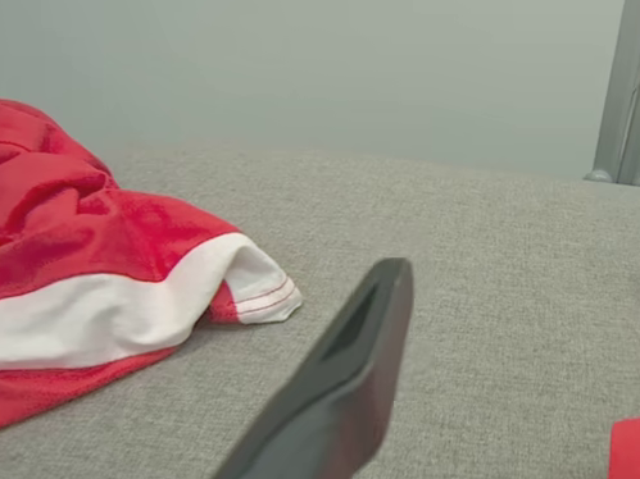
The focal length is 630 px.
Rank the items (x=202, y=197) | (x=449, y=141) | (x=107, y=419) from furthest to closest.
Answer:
(x=449, y=141) > (x=202, y=197) > (x=107, y=419)

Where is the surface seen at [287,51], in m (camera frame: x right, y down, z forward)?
(-0.033, -0.217, 0.768)

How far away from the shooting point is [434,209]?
384mm

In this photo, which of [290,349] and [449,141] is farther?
[449,141]

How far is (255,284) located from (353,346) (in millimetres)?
209

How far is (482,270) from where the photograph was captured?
32.0 cm

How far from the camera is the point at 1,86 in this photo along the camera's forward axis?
0.877m

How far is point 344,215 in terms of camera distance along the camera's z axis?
1.251 feet

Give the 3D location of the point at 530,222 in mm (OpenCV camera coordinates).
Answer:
(124, -11, 364)

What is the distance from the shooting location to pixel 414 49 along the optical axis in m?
0.723

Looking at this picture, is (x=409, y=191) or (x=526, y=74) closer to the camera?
(x=409, y=191)

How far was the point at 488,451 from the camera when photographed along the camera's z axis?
0.224 m

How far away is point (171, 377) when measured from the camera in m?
0.277

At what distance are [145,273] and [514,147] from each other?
21.91 inches

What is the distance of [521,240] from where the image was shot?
344mm

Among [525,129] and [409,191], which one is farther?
[525,129]

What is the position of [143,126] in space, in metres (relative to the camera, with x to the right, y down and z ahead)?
(-0.206, -0.139, 0.862)

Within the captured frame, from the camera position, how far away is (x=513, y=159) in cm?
75.2

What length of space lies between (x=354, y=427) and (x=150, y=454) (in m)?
0.182

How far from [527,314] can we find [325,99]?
0.545m

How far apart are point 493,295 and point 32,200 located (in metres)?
0.209

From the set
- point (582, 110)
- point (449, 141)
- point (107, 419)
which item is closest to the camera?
point (107, 419)

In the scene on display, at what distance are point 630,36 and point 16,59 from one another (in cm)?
71.2
